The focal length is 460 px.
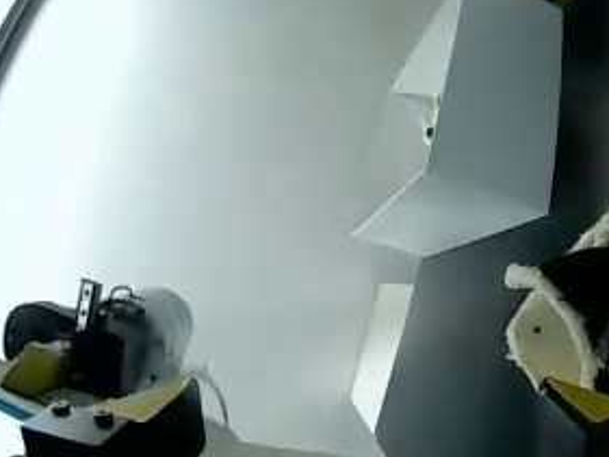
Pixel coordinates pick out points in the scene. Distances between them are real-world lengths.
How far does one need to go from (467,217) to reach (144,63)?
5.309 ft

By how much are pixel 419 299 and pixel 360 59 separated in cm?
125.7

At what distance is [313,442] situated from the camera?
5.269ft

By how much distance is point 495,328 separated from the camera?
0.46m

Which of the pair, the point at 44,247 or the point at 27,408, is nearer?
the point at 27,408

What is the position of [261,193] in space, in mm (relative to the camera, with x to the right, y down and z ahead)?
(-160, -127, 1672)

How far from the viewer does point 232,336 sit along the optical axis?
1.62 m

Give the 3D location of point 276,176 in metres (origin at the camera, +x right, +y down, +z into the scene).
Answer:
(-0.106, -0.191, 1.678)

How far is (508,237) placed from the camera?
0.49 m

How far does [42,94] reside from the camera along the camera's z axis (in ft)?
5.55

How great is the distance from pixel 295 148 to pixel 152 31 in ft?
2.67

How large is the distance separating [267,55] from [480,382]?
1.56 metres

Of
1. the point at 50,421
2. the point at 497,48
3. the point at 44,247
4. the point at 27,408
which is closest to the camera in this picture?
the point at 50,421

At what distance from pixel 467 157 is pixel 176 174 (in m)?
1.41

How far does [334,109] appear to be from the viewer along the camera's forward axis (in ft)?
5.60

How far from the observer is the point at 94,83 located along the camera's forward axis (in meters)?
1.70

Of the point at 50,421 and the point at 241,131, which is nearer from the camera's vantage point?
the point at 50,421

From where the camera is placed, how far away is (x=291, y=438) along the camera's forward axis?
160.2 cm

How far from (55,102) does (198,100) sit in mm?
656

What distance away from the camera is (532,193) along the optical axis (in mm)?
418

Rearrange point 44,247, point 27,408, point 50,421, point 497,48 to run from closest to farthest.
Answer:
1. point 50,421
2. point 27,408
3. point 497,48
4. point 44,247

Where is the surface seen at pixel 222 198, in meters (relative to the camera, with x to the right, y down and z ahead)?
(-0.305, -0.111, 1.665)

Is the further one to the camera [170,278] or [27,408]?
[170,278]
